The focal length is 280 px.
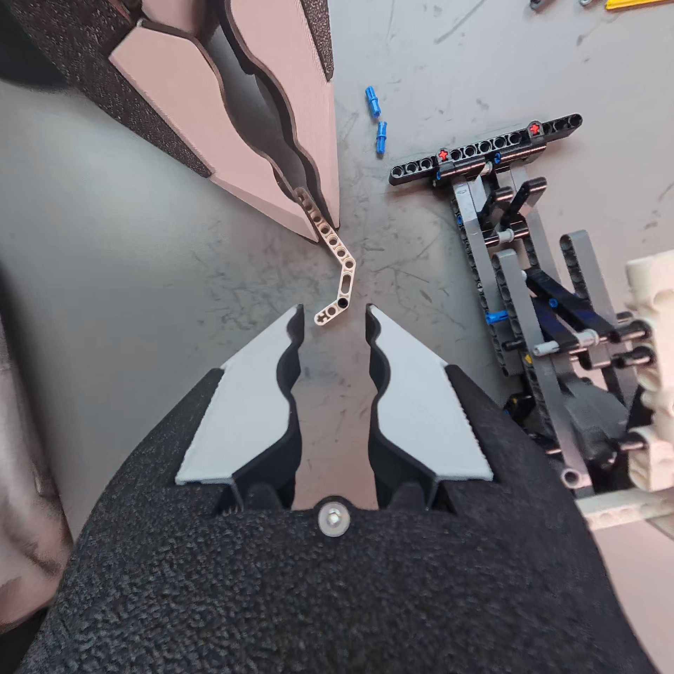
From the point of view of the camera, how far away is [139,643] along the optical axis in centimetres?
3.8

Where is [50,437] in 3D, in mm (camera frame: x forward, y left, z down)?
(182, 184, 65)

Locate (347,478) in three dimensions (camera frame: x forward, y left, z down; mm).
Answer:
(179, -7, 90)

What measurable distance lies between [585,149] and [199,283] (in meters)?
0.24

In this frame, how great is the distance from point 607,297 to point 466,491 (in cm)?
12.4

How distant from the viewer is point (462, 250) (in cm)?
16.8

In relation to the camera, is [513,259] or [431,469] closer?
[431,469]

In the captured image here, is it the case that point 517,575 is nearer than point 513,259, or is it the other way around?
point 517,575

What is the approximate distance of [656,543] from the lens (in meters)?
0.18

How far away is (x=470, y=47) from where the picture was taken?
0.521 feet

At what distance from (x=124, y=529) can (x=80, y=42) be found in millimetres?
133

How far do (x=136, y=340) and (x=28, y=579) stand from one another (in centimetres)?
15.9

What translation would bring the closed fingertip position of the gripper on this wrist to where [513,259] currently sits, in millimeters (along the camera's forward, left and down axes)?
(-23, -81, -21)

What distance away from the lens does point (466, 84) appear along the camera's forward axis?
0.526 ft

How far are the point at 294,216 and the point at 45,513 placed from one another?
0.769 feet

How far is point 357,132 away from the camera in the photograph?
0.538 feet

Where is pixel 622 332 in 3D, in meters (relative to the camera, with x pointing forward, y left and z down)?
(0.083, -0.084, -0.001)

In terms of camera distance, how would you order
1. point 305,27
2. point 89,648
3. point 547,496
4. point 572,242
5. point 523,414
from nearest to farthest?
point 89,648, point 547,496, point 305,27, point 572,242, point 523,414

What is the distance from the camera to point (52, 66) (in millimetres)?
158

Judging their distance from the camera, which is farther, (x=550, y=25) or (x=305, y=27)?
(x=550, y=25)

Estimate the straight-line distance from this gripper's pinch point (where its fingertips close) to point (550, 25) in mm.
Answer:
197

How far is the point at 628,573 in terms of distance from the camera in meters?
0.18

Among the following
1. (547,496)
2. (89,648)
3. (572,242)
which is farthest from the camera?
(572,242)

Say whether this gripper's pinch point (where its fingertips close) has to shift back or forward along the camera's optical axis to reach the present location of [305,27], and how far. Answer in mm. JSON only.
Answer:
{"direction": "back", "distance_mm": 51}

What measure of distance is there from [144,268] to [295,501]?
0.569 feet

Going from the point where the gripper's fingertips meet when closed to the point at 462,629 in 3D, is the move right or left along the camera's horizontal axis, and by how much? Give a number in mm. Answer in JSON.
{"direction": "right", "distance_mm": 18}

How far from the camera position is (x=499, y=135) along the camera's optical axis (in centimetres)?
15.0
